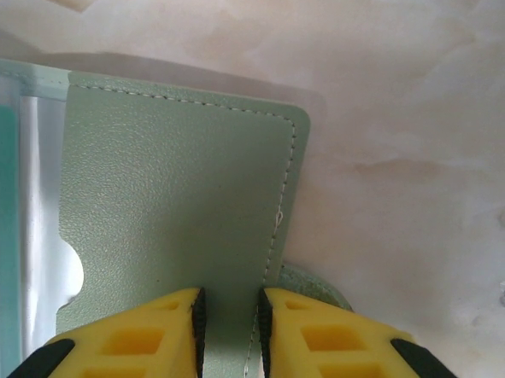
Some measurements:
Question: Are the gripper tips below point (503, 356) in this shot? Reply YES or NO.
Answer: NO

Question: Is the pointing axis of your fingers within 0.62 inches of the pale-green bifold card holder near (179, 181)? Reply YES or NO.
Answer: NO

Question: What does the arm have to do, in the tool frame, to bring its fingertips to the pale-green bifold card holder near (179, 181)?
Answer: left 0.6 inches; up 1.3 inches; forward 0.3 inches

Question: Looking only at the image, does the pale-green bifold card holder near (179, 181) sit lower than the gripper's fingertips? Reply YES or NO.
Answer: NO

